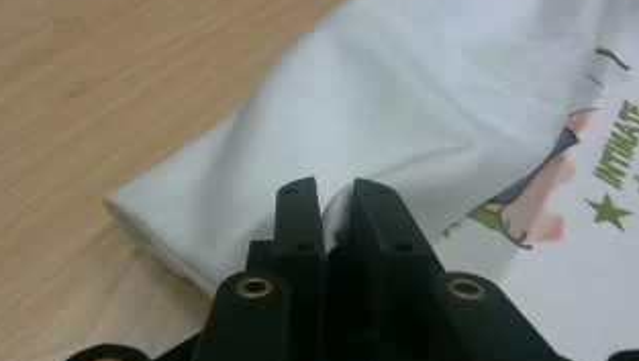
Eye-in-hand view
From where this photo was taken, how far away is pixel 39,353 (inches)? Close to 5.4in.
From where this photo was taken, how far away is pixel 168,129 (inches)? Close to 8.0in.
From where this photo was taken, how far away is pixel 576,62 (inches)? Close to 7.9in.
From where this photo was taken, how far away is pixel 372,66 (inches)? Close to 6.8in.
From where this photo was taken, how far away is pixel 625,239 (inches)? Close to 7.1in.
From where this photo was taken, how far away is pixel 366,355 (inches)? Close to 3.2in.
